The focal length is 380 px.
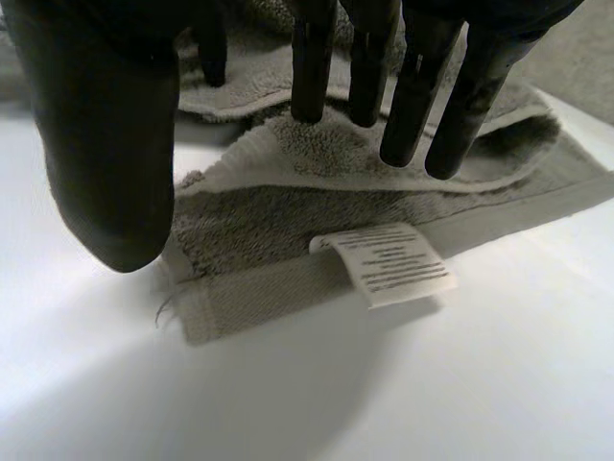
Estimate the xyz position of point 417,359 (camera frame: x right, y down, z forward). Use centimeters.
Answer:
(4.2, 4.9, 13.8)

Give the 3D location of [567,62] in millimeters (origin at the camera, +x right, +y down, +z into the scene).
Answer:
(429, -267, 608)

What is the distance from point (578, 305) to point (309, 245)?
0.467ft

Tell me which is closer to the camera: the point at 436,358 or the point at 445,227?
the point at 436,358

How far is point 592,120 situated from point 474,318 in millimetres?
605

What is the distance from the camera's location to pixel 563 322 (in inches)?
6.88

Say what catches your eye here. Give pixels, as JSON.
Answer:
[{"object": "white label", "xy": [389, 262]}, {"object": "towel", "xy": [289, 206]}]

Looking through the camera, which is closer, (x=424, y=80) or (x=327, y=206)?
(x=424, y=80)

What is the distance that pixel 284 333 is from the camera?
0.134 meters

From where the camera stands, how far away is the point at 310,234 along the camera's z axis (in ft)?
0.529

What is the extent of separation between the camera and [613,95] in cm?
58.3

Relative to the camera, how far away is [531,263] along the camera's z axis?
0.198 meters

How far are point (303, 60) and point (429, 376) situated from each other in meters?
0.129

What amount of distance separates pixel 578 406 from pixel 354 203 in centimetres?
11.9

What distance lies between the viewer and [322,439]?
4.47 inches

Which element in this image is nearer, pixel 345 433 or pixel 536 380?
pixel 345 433

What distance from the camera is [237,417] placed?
11.2 cm

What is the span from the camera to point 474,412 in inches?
5.08
